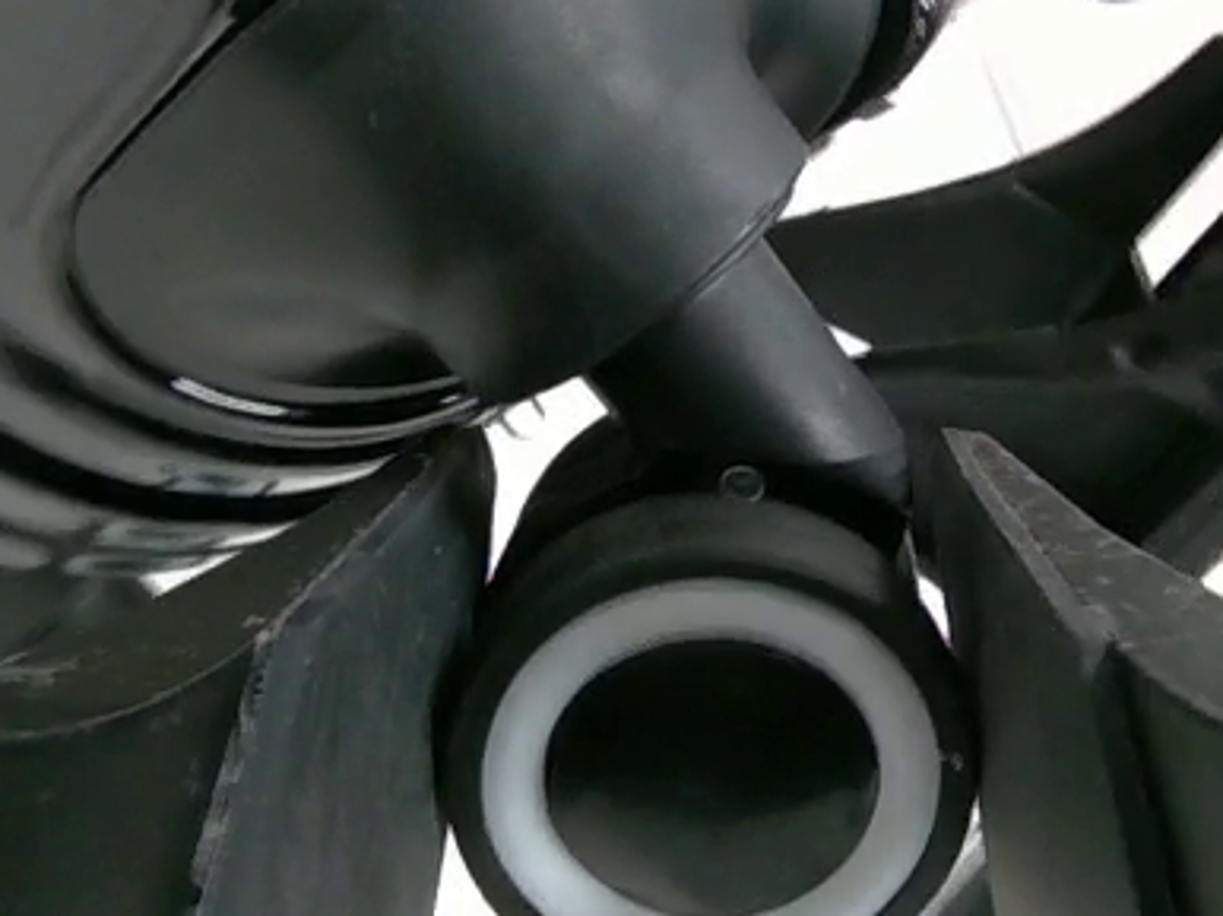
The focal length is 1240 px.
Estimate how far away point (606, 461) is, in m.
0.136
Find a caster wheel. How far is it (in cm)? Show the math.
Location: (708, 752)
Edges: (441, 751), (971, 751)
Size in pixels = 971 - 441 = 530 px
Real size: about 5.0 cm
Distance from the camera = focal length * real size / size in pixels = 1240 * 5.0 / 530 = 11.7 cm
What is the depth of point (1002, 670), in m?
0.107
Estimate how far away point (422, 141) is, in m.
0.111
